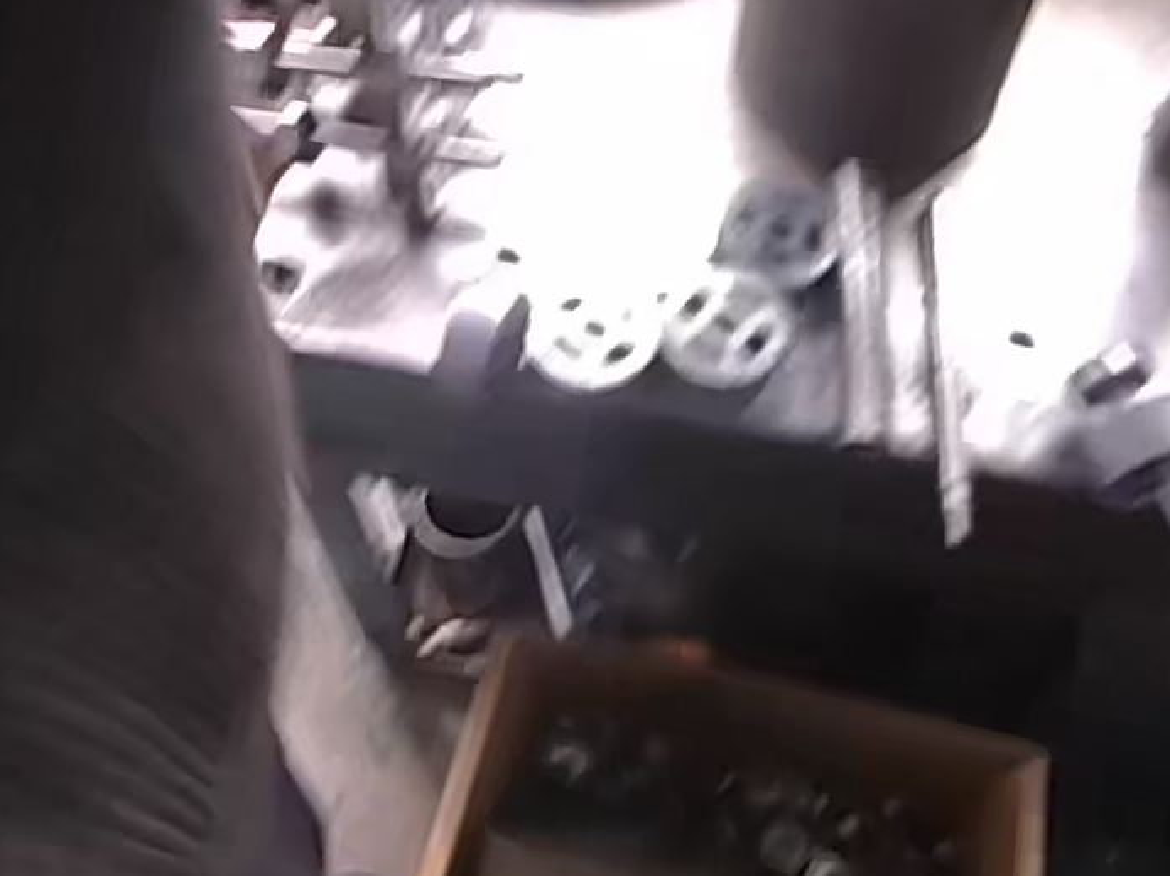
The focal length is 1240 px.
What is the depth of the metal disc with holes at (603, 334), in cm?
50.6
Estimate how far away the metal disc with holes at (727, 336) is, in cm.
50.4
